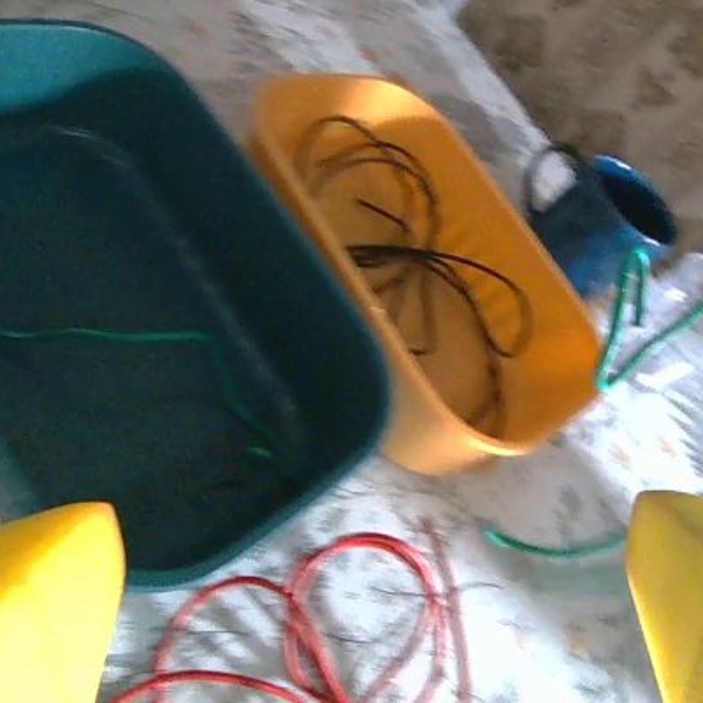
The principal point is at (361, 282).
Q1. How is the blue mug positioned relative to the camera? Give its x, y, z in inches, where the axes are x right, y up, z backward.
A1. (6.9, 1.9, -19.0)

